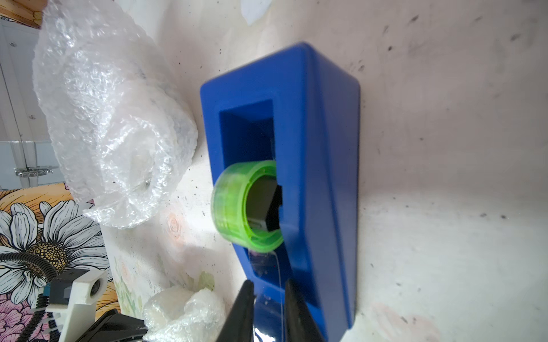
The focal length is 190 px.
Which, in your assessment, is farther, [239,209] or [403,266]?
[403,266]

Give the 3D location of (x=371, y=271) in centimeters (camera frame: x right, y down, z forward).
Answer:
(6.7, 5.8, 12.6)

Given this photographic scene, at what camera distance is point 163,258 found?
353 mm

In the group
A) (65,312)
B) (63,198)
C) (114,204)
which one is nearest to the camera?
(114,204)

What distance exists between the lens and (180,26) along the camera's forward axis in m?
0.205

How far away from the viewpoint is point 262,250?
3.52 inches

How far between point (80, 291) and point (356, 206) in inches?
13.26

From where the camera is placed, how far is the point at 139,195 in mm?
187

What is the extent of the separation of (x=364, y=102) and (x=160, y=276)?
0.446 m

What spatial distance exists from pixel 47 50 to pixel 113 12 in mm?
55

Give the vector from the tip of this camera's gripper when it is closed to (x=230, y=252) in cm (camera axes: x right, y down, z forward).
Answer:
(-4.5, 3.1, 12.5)

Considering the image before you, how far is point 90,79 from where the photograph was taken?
157 millimetres

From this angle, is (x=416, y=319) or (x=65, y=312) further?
(x=65, y=312)

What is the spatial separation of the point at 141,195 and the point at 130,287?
536 mm

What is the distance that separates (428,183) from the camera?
10.1 centimetres

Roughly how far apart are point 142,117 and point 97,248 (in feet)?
2.600

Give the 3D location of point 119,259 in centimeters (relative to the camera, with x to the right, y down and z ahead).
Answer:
(-44.1, 22.6, 56.6)

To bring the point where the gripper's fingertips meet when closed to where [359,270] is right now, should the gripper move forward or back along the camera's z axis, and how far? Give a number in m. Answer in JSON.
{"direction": "forward", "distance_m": 0.036}

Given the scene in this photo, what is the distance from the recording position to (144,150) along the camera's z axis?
0.487ft

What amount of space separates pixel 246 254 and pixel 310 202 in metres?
0.056

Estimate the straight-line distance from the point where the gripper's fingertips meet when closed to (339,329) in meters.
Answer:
0.059

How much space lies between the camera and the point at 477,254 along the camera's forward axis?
9.3 cm

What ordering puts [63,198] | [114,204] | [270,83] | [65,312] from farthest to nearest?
[63,198] → [65,312] → [114,204] → [270,83]

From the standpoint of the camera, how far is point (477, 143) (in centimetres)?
8.8

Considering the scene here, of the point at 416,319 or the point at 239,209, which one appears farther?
the point at 416,319

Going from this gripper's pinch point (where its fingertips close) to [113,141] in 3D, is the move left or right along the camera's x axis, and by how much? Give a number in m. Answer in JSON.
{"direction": "left", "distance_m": 0.112}

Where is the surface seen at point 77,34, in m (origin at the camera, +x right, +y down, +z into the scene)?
(-0.145, -0.100, 0.145)
